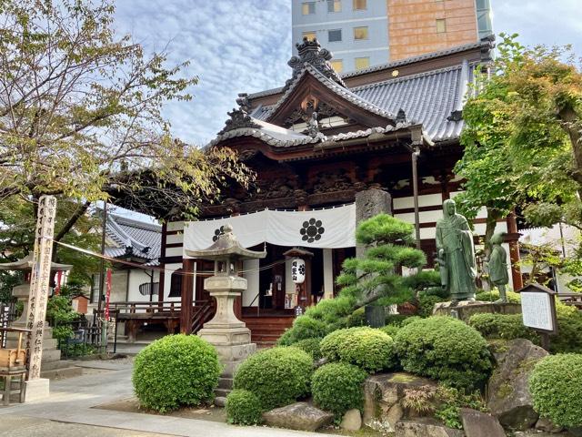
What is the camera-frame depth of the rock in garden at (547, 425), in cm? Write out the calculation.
Opposite edges: (536, 421), (563, 430)
Real span across the line of sight ≈ 32.5 cm
Apparent span = √((563 - 536)² + (430 - 421)²) = 28 px
Focal length ≈ 430 px
Distance = focal length × real span / apparent span = 430 × 32.5 / 28 = 499.1 cm
